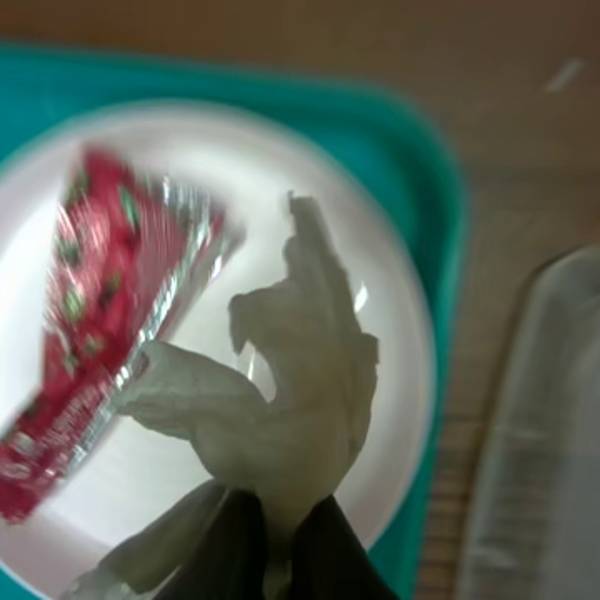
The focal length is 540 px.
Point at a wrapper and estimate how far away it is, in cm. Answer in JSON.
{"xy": [145, 235], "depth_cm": 19.4}
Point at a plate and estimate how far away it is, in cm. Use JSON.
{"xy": [205, 142], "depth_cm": 19.0}
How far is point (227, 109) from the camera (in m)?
0.21
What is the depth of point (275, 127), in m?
0.21
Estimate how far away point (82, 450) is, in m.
0.20
